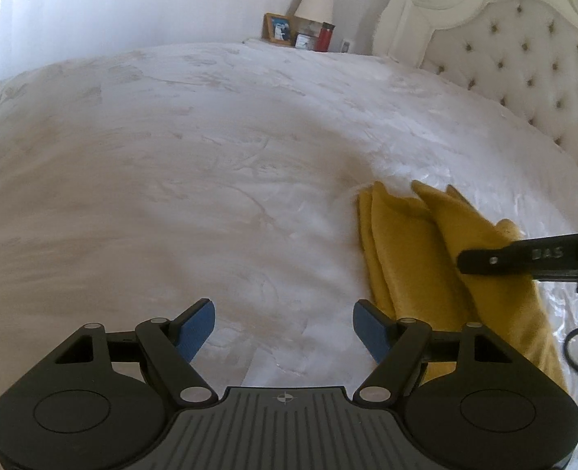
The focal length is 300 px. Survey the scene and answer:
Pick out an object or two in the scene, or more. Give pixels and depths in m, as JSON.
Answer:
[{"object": "bedspread", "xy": [145, 188], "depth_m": 0.228}]

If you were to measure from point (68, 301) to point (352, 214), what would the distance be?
0.790ft

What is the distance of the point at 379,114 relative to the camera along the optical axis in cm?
52.3

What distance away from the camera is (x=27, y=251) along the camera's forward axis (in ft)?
0.494

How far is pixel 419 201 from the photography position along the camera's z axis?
0.304m

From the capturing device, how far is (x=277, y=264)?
0.212 metres

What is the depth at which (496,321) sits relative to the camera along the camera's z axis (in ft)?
0.598

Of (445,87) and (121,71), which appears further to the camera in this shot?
(445,87)

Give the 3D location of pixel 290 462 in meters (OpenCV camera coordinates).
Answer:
(0.000, 0.040, 0.042)

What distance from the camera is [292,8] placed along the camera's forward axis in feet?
4.040

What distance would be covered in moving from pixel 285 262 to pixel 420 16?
134.6 cm

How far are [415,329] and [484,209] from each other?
15.18 inches

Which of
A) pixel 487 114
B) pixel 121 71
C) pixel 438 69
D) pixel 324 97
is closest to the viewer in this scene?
pixel 121 71

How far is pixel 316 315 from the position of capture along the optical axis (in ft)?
0.626

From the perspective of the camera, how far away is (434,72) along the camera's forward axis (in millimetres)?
1048

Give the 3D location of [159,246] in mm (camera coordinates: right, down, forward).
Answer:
(-88, 8, 192)

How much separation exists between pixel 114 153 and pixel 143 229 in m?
0.109

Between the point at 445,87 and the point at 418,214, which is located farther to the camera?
the point at 445,87
